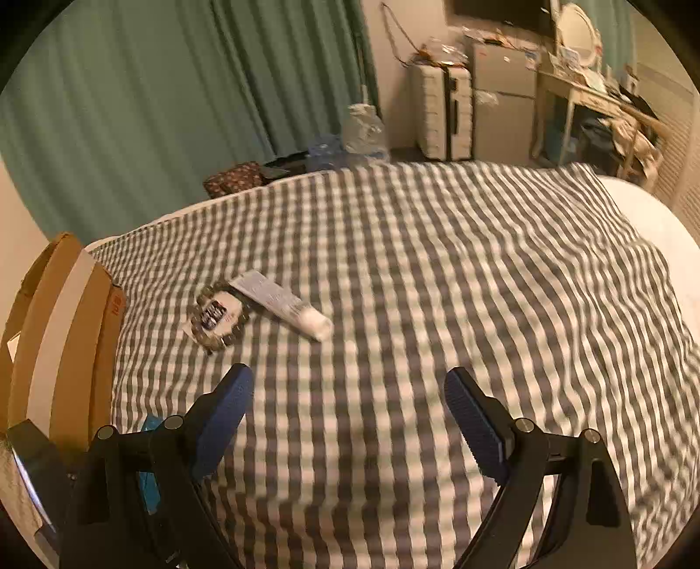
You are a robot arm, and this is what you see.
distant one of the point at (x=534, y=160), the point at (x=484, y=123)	the point at (x=534, y=160)
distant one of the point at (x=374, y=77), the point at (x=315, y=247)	the point at (x=374, y=77)
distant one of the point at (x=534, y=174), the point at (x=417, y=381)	the point at (x=534, y=174)
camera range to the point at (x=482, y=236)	0.236 meters
